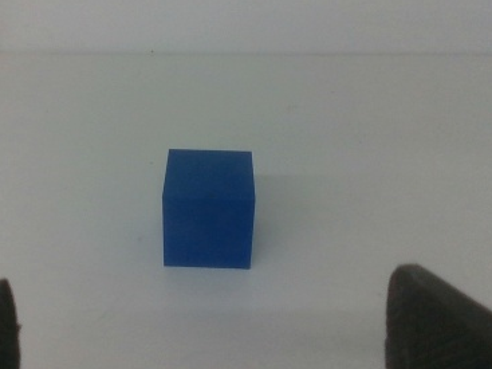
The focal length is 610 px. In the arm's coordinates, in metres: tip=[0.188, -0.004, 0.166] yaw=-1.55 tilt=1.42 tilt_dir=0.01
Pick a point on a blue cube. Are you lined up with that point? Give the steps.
Blue cube: at (208, 207)
Going straight down, the gripper lands: below the image
Offset right in the image ~ 0.008 m
Offset up in the image ~ 0.182 m
Image right, in the arm's axes = (cos(yaw), sin(yaw)) = (cos(-1.55), sin(-1.55)) = (0.021, -1.000)
Image up, in the arm's axes = (-sin(yaw), cos(yaw)) = (1.000, 0.021)
Move = offset right * image right + offset up * image up = 0.008 * (0.021, -1.000) + 0.182 * (1.000, 0.021) = (0.182, -0.004) m
New position = tip + move = (0.188, -0.004) + (0.182, -0.004) = (0.370, -0.008) m
Length of the move = sqrt(0.182**2 + (-0.004)**2) = 0.182 m
Lined up (within 0.02 m)? 0.182 >= 0.02, so no
